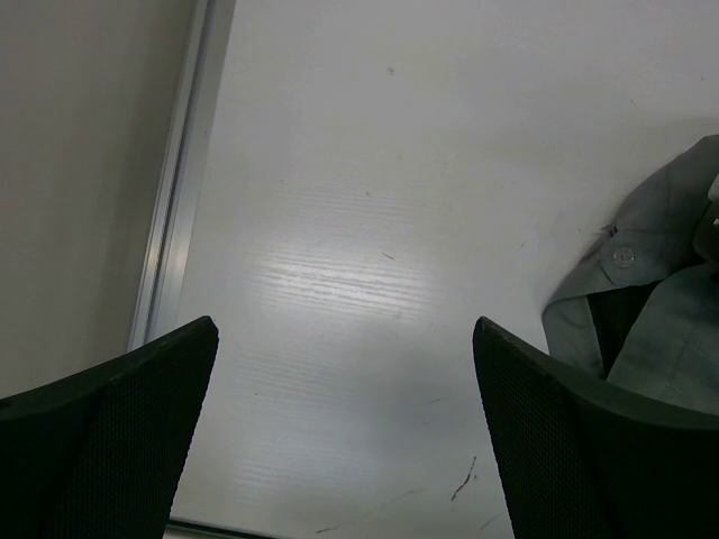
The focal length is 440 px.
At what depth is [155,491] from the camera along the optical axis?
105mm

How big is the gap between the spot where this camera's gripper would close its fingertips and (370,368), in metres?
0.234

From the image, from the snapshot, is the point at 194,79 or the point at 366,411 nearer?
the point at 366,411

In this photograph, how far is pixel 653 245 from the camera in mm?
331

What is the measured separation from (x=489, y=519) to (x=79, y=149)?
47.4cm

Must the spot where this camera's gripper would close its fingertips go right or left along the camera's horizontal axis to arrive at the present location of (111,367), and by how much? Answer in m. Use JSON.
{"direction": "left", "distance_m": 0.049}

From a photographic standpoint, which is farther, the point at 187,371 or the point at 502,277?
the point at 502,277

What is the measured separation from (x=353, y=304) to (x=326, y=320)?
0.027 m

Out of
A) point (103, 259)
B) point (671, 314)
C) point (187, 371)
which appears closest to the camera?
point (187, 371)

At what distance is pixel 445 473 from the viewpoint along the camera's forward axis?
0.362 metres

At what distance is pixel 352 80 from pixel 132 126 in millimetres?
206

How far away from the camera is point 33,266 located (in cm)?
38.3

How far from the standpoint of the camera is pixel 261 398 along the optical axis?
375 millimetres

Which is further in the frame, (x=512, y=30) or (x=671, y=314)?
(x=512, y=30)

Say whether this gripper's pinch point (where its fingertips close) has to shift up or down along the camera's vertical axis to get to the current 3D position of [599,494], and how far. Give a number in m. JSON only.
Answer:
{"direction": "down", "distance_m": 0.019}

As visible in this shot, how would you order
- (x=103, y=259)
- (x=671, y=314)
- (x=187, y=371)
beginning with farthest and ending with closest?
(x=103, y=259)
(x=671, y=314)
(x=187, y=371)

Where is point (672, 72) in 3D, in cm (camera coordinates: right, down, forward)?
(28.0, -18.0, 39.1)

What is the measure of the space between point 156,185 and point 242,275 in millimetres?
122

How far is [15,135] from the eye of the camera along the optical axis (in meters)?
0.396

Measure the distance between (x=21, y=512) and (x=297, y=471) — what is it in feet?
1.073

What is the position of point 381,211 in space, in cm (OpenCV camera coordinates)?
(1.9, -5.5, 39.0)

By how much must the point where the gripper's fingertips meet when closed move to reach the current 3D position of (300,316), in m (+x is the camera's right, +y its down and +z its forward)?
(-0.045, 0.020, 0.233)

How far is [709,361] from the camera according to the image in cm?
33.8

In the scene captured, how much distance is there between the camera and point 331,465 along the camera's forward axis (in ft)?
1.202

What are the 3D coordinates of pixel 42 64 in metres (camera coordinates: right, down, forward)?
(-0.290, -0.191, 0.399)

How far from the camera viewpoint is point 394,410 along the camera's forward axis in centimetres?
37.0

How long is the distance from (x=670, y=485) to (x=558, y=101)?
40.8 centimetres
